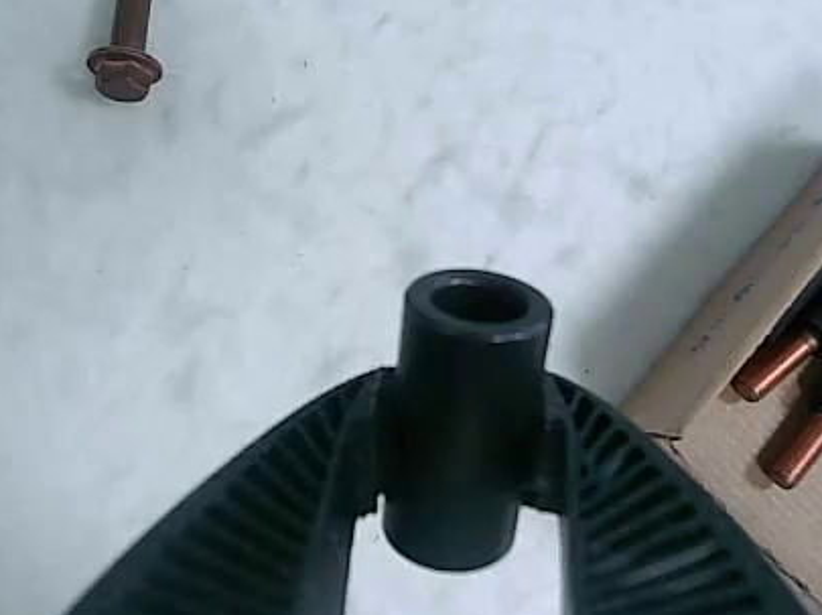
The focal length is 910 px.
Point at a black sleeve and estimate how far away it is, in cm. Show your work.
Pixel: (467, 449)
Opposite edges: (470, 270), (470, 571)
Span in the image = 571 - 270 = 301 px
Physical span ≈ 4.3 cm
Distance from the camera = focal length × physical span / span in the image = 910 × 4.3 / 301 = 13.0 cm
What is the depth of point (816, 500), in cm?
30.3
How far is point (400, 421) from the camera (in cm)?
12.6
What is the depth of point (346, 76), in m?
0.29
